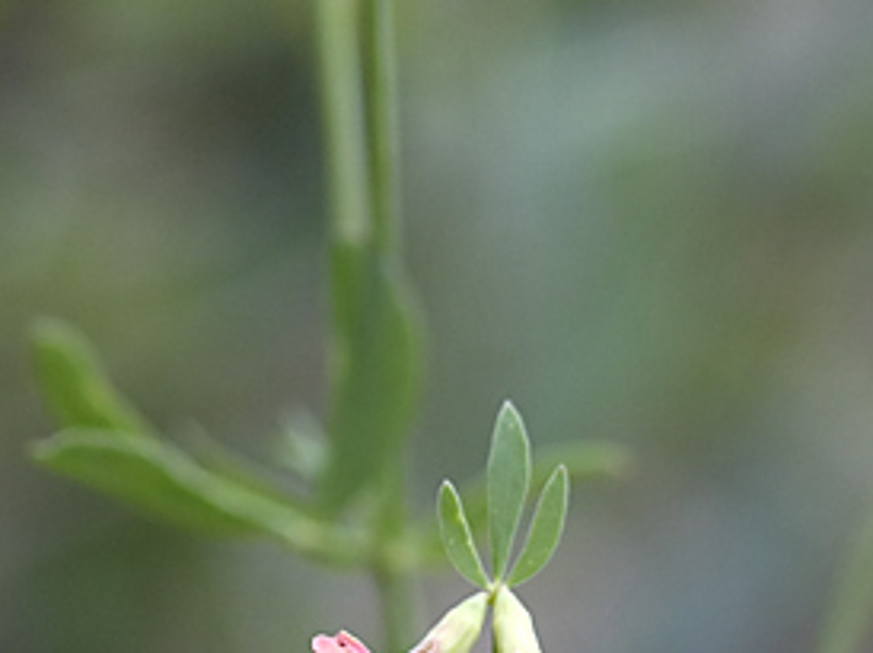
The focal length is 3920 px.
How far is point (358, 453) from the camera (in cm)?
17.6
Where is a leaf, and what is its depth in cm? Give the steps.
Pixel: (180, 488)
Edge pixels: (39, 441), (336, 552)
Size in the image = sqrt((336 - 39)**2 + (552 - 441)**2) = 317 px
Physical size ~ 1.4 cm
Distance from the camera = focal length * physical size / size in the image = 3920 * 1.4 / 317 = 17.3 cm
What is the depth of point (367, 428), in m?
0.175
